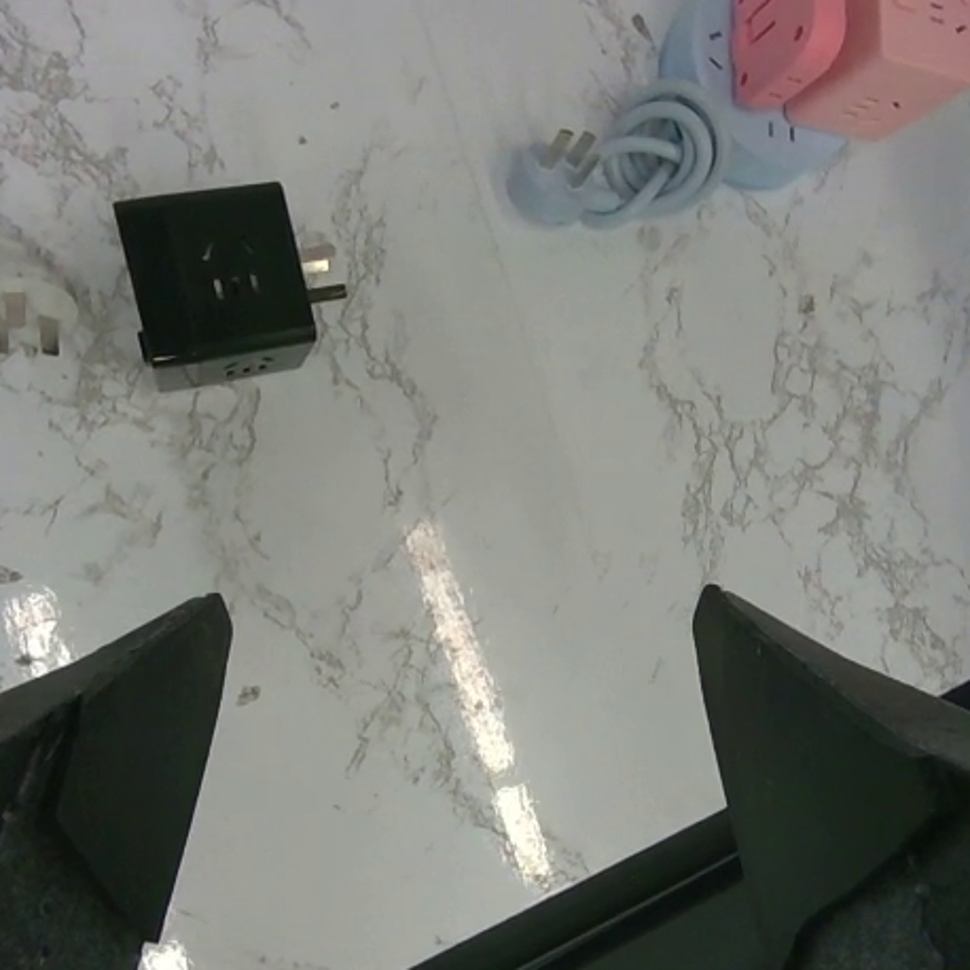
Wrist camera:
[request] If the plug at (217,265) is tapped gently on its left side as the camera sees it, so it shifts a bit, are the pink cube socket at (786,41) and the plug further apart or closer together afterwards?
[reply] closer together
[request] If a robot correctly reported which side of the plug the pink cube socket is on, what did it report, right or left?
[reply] right
